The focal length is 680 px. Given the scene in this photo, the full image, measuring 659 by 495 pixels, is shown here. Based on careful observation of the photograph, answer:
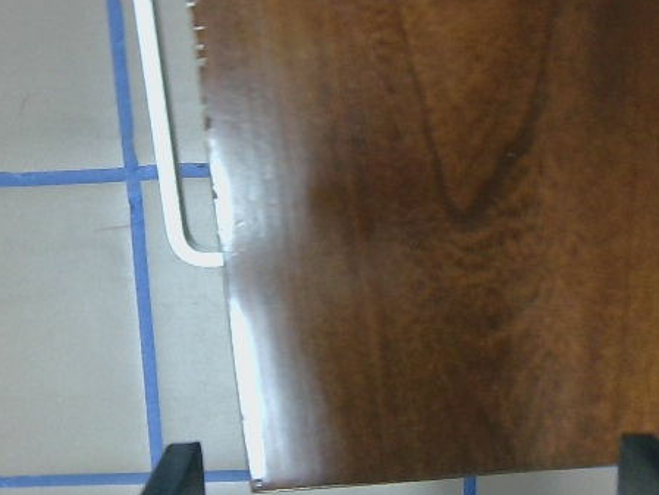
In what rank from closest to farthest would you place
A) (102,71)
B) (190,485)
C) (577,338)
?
(190,485)
(577,338)
(102,71)

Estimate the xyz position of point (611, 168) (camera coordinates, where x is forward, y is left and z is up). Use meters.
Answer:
(0.267, -0.113, 0.032)

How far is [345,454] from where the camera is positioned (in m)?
0.29

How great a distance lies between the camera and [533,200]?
27.0cm

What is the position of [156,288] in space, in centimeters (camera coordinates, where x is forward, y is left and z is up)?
(50.8, 12.7, -3.0)

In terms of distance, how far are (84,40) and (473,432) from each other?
0.36m

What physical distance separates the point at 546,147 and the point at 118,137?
0.32 m

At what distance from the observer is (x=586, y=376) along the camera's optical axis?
287 mm

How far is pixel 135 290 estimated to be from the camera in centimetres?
50.8

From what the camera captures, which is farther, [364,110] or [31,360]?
[31,360]

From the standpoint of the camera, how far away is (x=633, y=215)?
10.67 inches

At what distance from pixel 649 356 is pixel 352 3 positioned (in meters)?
0.19

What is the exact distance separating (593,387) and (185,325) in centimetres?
31.4

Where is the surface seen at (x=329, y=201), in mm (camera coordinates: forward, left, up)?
(271, 0, 18)

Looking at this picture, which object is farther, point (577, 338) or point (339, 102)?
point (577, 338)

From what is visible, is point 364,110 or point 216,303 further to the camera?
point 216,303

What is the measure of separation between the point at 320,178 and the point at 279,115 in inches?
1.16

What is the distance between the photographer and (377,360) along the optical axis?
28.6 centimetres

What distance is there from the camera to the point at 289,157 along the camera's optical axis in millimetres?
267

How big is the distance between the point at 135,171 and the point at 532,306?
1.030ft

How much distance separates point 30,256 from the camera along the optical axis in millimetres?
504

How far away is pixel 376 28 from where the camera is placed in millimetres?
256

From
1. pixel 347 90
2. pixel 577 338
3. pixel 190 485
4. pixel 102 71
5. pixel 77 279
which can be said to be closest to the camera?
pixel 190 485
